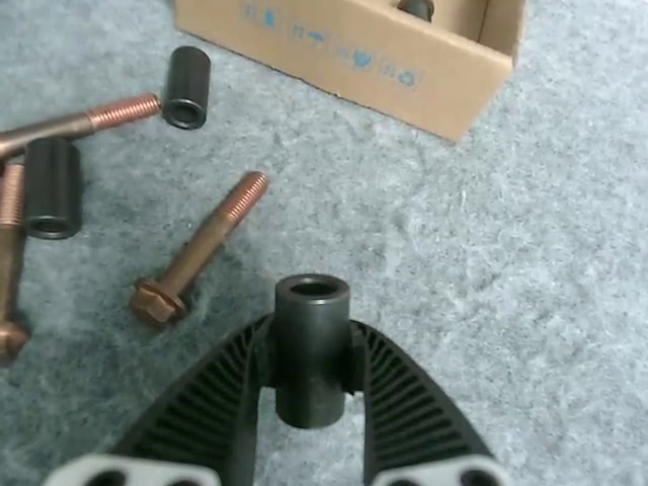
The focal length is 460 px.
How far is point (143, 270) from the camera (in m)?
0.167
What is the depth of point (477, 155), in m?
0.230
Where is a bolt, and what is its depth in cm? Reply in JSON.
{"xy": [158, 306], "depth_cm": 15.0}
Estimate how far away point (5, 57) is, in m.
0.195
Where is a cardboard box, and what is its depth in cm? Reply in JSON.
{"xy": [432, 75], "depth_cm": 20.0}
